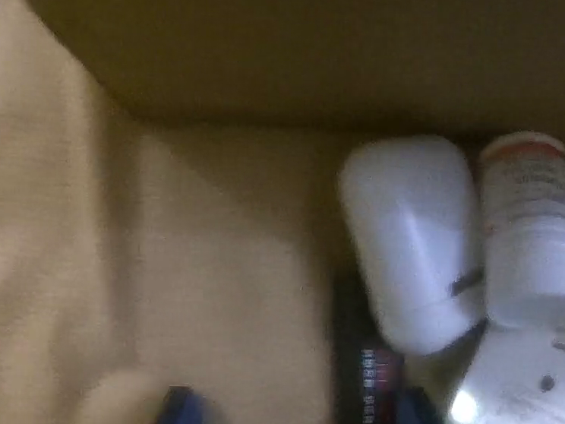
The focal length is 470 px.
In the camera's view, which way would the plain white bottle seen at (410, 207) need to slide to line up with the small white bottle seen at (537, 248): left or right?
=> Right.
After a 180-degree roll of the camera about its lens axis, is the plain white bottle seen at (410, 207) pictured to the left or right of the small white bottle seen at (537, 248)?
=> Right.
